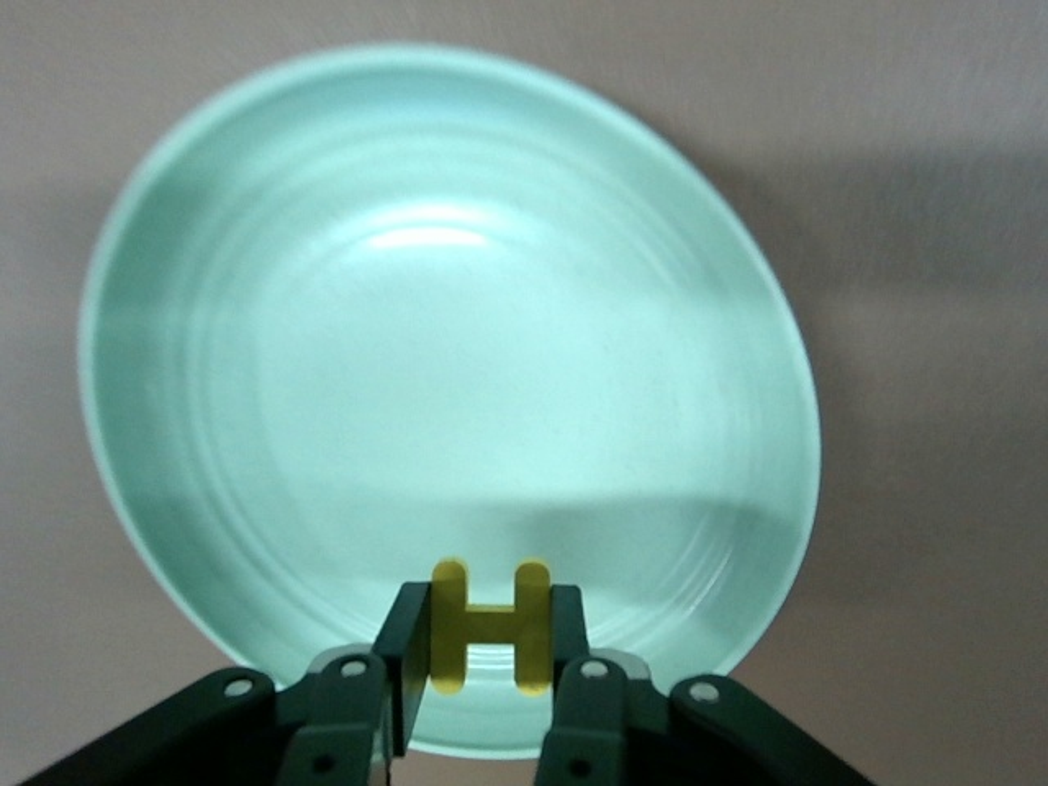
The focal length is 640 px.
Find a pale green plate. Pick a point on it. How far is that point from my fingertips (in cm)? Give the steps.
Where the fingertips would meet: pixel (489, 640), depth ≈ 16.4 cm
Pale green plate: pixel (420, 310), depth ≈ 17.6 cm
Ahead = object depth - fingertip depth = 17.6 - 16.4 = 1.2 cm
Right of the fingertips ≈ -2.0 cm
Down from the fingertips ≈ -8.7 cm
Straight-line distance = √(ahead² + right² + down²) = √(1.2² + (-2.0)² + (-8.7)²) = 9.0 cm
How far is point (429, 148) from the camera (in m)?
0.157
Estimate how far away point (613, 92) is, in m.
0.153
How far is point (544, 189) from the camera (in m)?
0.157
